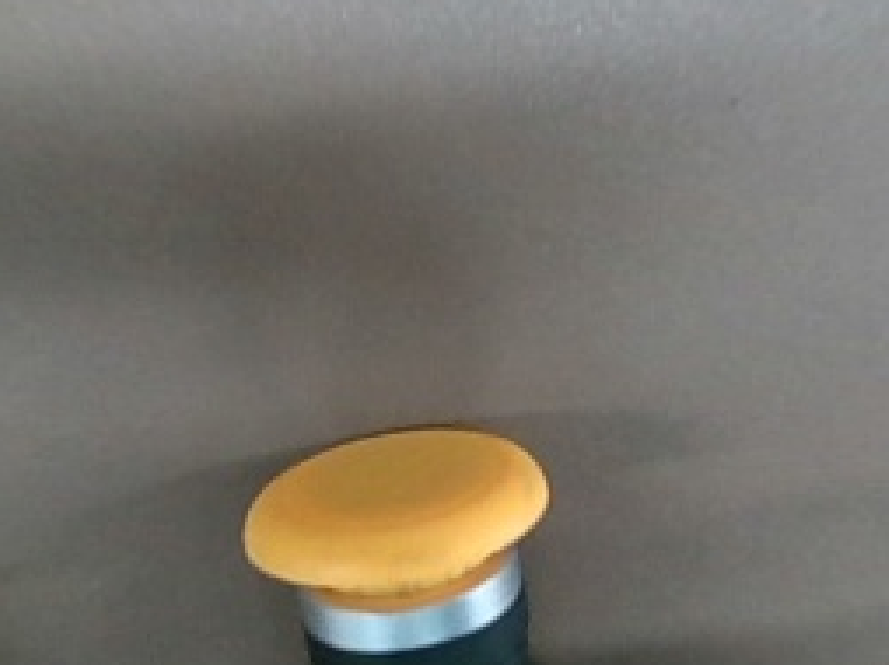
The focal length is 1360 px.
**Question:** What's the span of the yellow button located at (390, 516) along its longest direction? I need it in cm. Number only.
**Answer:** 4.0

